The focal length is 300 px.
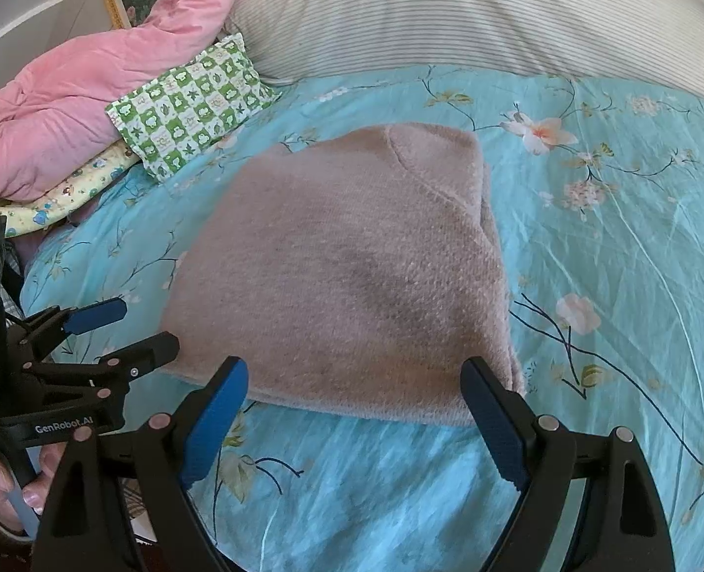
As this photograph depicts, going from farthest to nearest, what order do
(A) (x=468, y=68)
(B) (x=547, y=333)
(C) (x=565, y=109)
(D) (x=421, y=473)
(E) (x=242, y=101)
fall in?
(E) (x=242, y=101) > (A) (x=468, y=68) > (C) (x=565, y=109) > (B) (x=547, y=333) > (D) (x=421, y=473)

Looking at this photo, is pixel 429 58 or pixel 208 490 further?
pixel 429 58

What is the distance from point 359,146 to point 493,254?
0.166 metres

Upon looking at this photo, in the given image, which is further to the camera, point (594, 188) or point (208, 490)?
point (594, 188)

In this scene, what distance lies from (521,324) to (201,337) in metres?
0.193

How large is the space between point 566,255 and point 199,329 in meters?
0.250

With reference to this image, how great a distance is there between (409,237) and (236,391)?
4.37 inches

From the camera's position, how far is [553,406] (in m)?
0.122

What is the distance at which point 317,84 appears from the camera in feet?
1.673

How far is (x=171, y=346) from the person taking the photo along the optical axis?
163 mm

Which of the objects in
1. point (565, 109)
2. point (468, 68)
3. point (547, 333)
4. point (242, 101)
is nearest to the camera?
point (547, 333)

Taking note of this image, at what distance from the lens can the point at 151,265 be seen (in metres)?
0.306

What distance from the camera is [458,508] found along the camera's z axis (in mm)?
109

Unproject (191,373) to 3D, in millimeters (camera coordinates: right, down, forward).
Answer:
(-96, 52, 160)

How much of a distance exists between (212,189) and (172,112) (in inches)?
9.15

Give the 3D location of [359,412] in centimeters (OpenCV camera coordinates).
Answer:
(0.3, 5.6, 12.8)

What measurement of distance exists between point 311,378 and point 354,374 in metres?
0.020

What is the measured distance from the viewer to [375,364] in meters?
0.132

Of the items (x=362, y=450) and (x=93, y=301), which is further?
(x=93, y=301)

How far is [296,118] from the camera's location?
45.1 cm

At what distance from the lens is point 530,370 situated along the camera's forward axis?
143 mm

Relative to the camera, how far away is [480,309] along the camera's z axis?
0.125 m

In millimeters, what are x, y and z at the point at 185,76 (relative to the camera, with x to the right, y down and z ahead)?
(-327, -407, 424)
